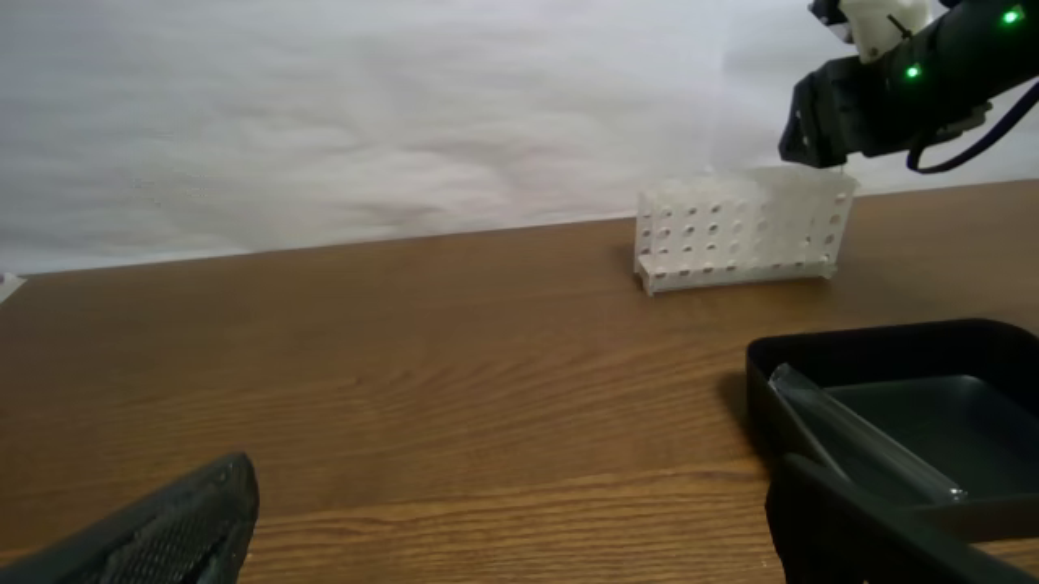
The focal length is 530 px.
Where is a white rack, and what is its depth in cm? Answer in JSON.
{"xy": [749, 226], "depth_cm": 46.3}
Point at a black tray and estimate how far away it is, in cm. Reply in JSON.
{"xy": [935, 380], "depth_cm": 36.1}
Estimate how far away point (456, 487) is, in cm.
31.3
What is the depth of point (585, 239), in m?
0.603
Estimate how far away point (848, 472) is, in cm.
30.2
